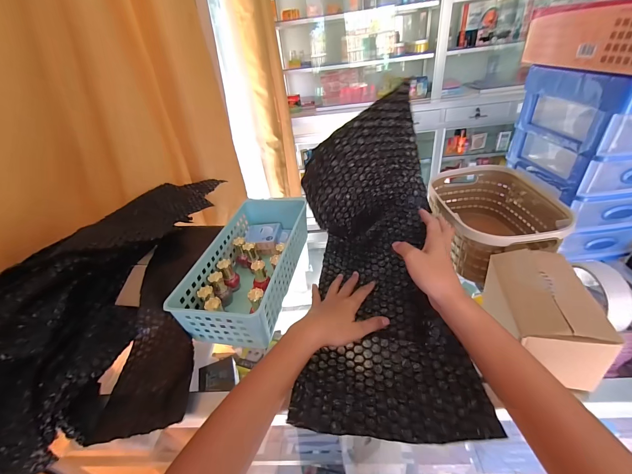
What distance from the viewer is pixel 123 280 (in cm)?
48.7

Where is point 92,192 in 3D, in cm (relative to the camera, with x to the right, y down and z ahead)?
(-45.2, -9.0, 57.0)

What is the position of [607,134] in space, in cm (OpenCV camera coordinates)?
(35.7, -12.6, 34.7)

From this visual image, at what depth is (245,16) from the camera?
1.07m

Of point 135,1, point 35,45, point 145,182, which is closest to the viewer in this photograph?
point 35,45

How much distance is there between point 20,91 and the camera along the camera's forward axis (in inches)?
16.45

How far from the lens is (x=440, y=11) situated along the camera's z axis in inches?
56.05

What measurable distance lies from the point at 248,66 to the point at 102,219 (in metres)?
0.89

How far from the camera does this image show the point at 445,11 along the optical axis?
1404mm

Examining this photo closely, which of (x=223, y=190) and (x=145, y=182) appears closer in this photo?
(x=145, y=182)

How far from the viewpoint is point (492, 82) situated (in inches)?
71.01

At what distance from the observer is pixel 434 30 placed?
1.53 m

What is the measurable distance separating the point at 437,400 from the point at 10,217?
2.105 ft

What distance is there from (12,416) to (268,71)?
1.35m

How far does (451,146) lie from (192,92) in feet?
5.07

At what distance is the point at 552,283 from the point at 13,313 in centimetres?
66.5

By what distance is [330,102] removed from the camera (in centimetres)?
176.3

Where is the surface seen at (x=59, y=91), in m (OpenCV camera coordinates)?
(-0.429, -0.243, 0.472)

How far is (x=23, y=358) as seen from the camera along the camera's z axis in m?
0.36

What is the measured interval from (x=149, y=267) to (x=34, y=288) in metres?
0.15

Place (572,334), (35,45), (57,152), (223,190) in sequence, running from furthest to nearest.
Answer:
(223,190) > (57,152) > (35,45) > (572,334)

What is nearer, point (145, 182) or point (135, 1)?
point (135, 1)

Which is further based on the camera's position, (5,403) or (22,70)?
(22,70)
